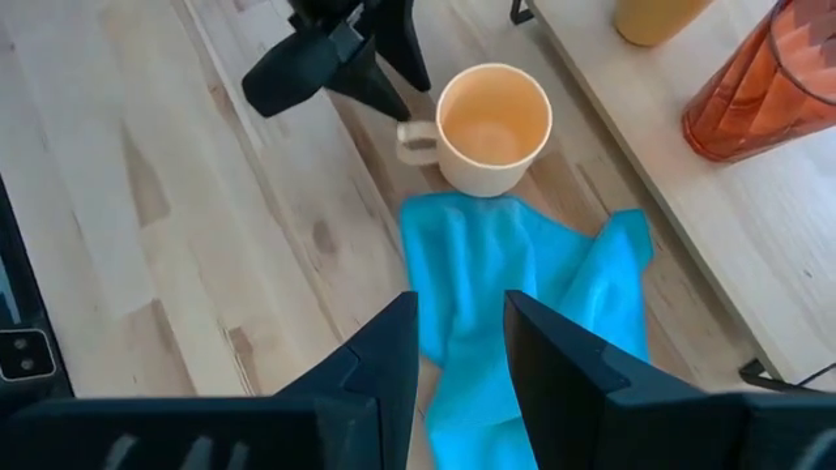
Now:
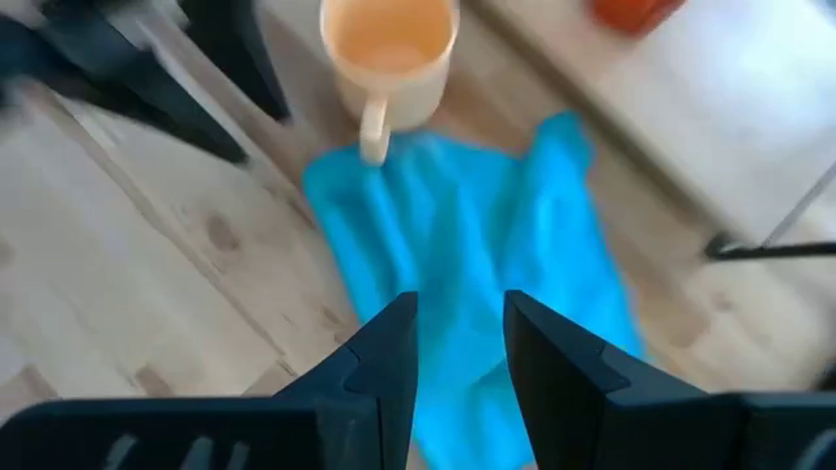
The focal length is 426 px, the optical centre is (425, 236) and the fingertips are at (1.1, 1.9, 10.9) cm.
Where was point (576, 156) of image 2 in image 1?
[638, 250]
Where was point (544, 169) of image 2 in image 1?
[607, 253]
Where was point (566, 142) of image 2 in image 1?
[632, 236]
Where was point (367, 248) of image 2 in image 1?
[437, 281]
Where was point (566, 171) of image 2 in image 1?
[626, 261]
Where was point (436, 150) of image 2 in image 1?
[516, 213]
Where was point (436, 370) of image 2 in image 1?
[471, 405]
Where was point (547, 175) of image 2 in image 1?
[609, 260]
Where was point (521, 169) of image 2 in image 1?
[588, 248]
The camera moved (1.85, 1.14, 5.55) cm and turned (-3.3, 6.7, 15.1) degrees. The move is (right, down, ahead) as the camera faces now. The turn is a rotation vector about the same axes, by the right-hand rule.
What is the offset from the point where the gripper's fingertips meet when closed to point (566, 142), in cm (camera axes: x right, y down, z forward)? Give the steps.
Same point in image 1: (632, 236)
Lens distortion: small
Without the rotation = (632, 236) rotated by (3.3, -6.7, -15.1) degrees = (565, 167)
Disparity in y = 167 − 142 = 25 px
Pixels from centre = 167 − 236 = -69 px
Depth = (focal length × move down − pixels from centre × move ahead) / disparity = (426 × 1.14 − (-69) × 5.55) / 25 = (485.64 − (-382.95)) / 25 = 868.59 / 25 = 34.7 cm
Right of the camera = (x − centre x) × depth / focal length = (566 − 425) × 34.7 / 426 = 11.5 cm
Down from the camera = (y − centre y) × depth / focal length = (142 − 236) × 34.7 / 426 = -7.7 cm
From the fingertips = (right, down, depth) − fingertips = (11.5, -7.7, 34.7) − (1.1, 1.9, 10.9) = (10.4, -9.6, 23.8) cm
Would closing now pinch that exact spot? no
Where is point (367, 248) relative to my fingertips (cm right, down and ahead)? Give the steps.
Same point in image 1: (437, 281)
Lens distortion: small
Without the rotation = (437, 281) rotated by (3.3, -6.7, -15.1) degrees = (396, 259)
Disparity in x = 396 − 367 = 29 px
Pixels from centre = 396 − 425 = -29 px
Depth = (focal length × move right − pixels from centre × move ahead) / disparity = (426 × 1.85 − (-29) × 5.55) / 29 = (788.1 − (-160.95)) / 29 = 949.05 / 29 = 32.7 cm
Right of the camera = (x − centre x) × depth / focal length = (367 − 425) × 32.7 / 426 = -4.5 cm
Down from the camera = (y − centre y) × depth / focal length = (248 − 236) × 32.7 / 426 = 0.9 cm
From the fingertips = (right, down, depth) − fingertips = (-4.5, 0.9, 32.7) − (1.1, 1.9, 10.9) = (-5.6, -1.0, 21.8) cm
Would closing now pinch that exact spot? no
